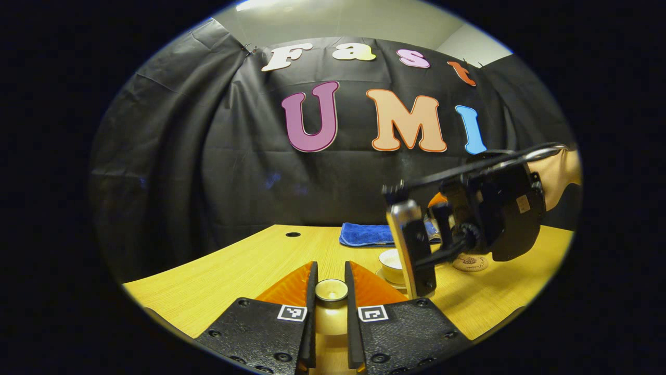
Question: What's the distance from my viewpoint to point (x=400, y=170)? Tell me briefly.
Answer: Roughly 613 mm.

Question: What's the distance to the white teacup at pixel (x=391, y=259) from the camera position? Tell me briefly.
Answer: 233 mm from the camera.

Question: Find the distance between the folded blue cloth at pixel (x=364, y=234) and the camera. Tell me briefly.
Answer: The camera is 440 mm from the folded blue cloth at pixel (x=364, y=234).

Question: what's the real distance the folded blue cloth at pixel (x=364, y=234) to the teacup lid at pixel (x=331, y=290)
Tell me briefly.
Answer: My estimate is 353 mm.

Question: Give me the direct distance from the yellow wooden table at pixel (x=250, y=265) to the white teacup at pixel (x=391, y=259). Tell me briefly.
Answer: 284 mm or so.

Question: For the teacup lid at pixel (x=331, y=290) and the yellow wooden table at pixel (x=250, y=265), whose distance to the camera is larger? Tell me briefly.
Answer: Probably the yellow wooden table.

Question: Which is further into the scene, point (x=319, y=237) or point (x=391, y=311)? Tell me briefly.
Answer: Point (x=319, y=237).

